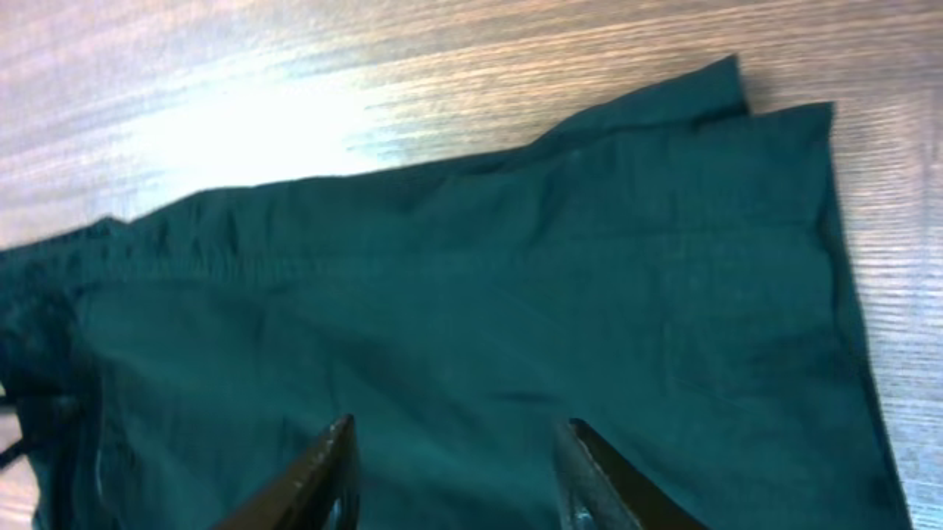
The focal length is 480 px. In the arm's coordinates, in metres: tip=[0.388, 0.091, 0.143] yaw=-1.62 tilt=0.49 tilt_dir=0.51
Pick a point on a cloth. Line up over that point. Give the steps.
Cloth: pixel (594, 274)
Where the gripper would land: (550, 329)
Error right in the image ≈ 0.021 m
Error up in the image ≈ 0.028 m
Image right, in the arm's axes = (cos(yaw), sin(yaw)) = (cos(-1.62), sin(-1.62)) = (-0.049, -0.999)
Image up, in the arm's axes = (-sin(yaw), cos(yaw)) = (0.999, -0.049)
Move = error right × image right + error up × image up = 0.021 × (-0.049, -0.999) + 0.028 × (0.999, -0.049) = (0.027, -0.022) m
New position = tip + move = (0.388, 0.091) + (0.027, -0.022) = (0.415, 0.069) m
Distance to move = √(0.027² + (-0.022)²) = 0.035 m
Lined up already (within 0.02 m)? 0.035 ≥ 0.02, so no
